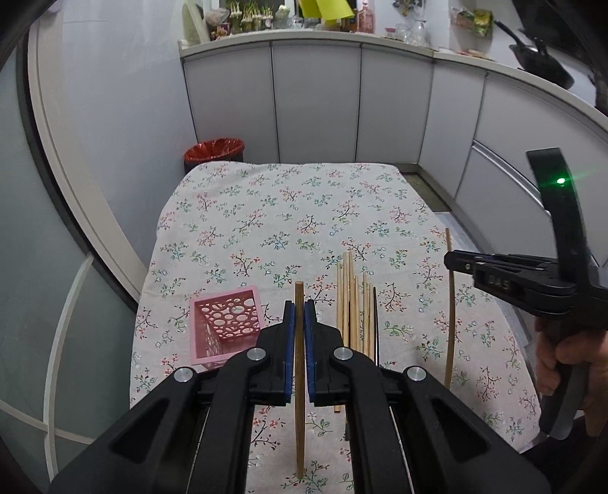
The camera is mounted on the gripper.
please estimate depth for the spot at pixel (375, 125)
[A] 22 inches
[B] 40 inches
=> B
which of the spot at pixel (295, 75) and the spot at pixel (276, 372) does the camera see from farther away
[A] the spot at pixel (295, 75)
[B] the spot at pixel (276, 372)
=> A
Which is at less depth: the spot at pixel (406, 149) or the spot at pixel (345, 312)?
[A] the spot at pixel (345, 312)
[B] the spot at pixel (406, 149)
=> A
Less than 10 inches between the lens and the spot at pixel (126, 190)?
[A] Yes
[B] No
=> B
